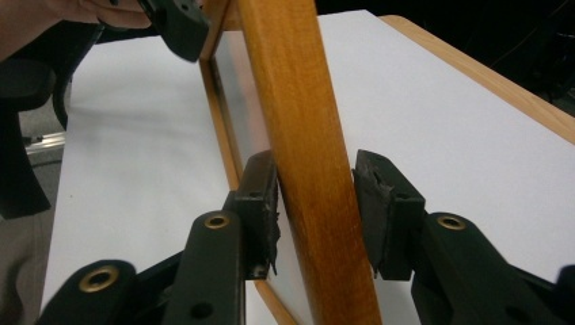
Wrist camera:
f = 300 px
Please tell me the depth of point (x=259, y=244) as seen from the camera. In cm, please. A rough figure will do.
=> 7
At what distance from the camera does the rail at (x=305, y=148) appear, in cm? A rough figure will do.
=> 8
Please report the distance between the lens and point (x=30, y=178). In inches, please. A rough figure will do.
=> 15
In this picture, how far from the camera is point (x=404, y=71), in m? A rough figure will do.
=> 0.42
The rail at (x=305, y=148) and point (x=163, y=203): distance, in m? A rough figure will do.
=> 0.20
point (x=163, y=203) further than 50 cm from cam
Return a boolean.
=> false
